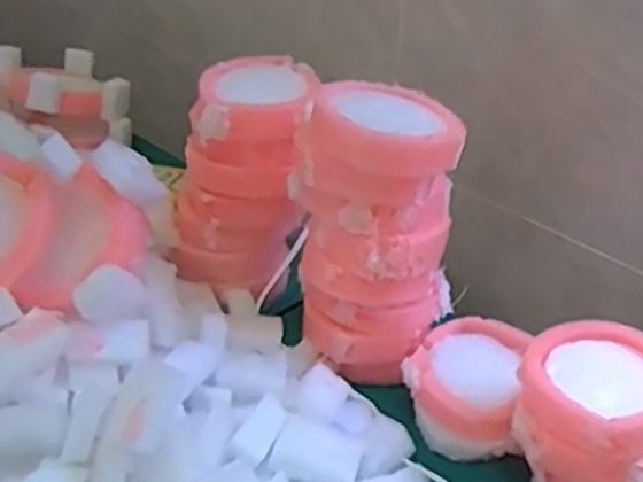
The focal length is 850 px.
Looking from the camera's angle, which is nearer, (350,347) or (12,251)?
(12,251)

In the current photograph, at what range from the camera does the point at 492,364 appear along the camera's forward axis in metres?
0.635

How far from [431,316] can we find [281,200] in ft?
0.501

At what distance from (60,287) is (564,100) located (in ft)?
1.546

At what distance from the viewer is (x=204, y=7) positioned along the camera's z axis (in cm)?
114.0

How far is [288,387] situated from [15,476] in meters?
0.182

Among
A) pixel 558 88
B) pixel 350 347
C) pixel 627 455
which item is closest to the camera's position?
pixel 627 455

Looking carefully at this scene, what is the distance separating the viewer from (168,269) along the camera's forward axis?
637 millimetres

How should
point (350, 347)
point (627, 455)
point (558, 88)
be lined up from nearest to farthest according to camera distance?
point (627, 455), point (350, 347), point (558, 88)

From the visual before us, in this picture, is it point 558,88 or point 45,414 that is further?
point 558,88

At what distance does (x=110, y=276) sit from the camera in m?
0.556

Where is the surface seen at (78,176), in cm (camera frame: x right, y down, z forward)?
(-15.5, -4.2, 56.4)

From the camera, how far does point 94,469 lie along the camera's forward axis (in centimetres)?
51.1

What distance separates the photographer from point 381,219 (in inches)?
22.48

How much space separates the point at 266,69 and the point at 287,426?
0.967 feet

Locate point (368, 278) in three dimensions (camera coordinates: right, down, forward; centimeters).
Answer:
(3.3, 2.6, 58.9)

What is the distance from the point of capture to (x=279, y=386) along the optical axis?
60.2cm

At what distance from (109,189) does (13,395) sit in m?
0.137

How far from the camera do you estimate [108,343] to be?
0.549m

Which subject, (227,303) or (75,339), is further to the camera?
(227,303)

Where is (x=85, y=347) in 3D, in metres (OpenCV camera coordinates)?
(-0.143, 0.065, 0.541)

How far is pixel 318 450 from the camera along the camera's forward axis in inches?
21.64

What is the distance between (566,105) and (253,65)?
0.960ft
